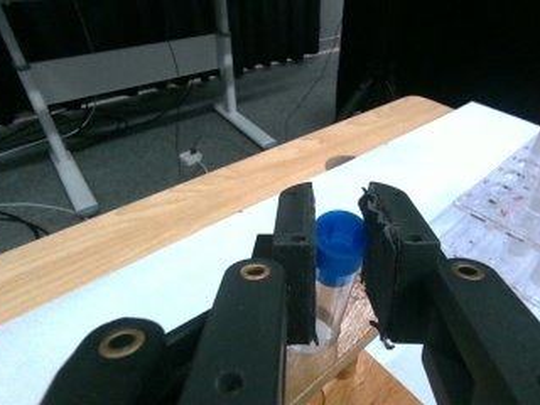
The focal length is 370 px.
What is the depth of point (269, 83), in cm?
217.7
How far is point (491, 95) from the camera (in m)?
1.069
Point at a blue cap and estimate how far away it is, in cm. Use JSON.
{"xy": [338, 223], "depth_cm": 9.0}
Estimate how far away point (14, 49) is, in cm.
114.5
